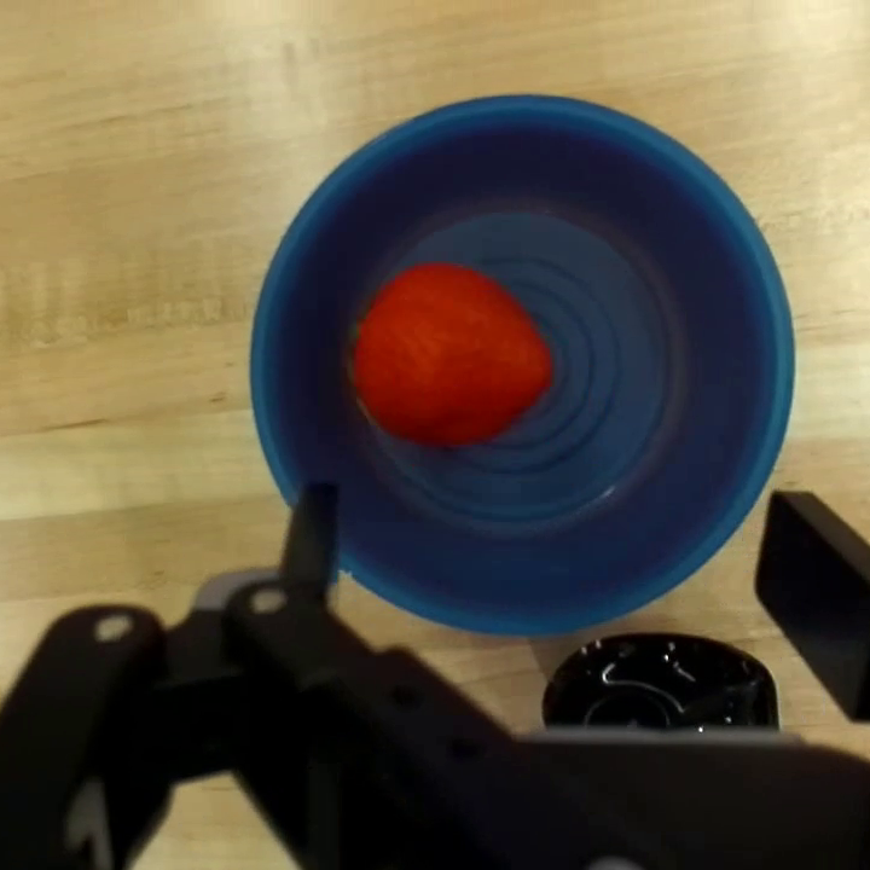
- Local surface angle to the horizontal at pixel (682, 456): 76 degrees
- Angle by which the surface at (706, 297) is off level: 75 degrees
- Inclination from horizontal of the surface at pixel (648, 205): 73 degrees
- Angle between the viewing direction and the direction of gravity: 8 degrees
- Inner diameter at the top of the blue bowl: 11.0 cm
